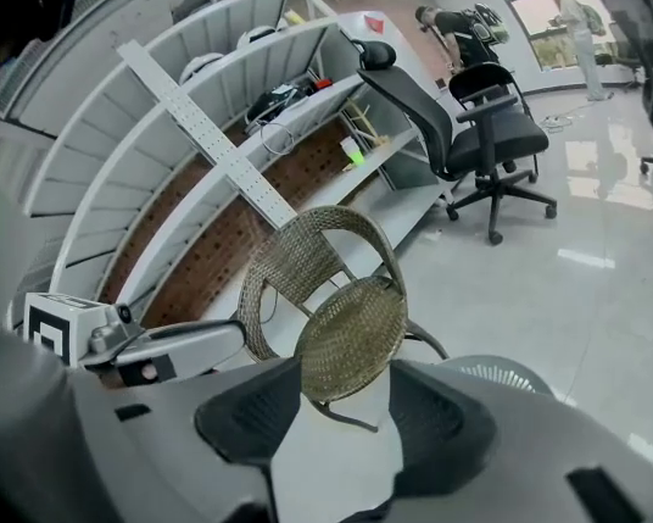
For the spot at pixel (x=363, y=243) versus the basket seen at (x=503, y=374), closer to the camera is the basket seen at (x=503, y=374).
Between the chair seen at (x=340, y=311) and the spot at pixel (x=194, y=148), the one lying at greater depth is the spot at pixel (x=194, y=148).
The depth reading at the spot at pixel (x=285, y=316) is 50.8 inches.
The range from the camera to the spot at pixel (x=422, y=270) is 38.1 inches.
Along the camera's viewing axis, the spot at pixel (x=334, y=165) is 58.4 inches out.
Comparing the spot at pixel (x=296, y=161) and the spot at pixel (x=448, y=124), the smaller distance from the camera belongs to the spot at pixel (x=448, y=124).
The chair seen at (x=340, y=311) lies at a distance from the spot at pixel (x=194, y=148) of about 55.0 inches.
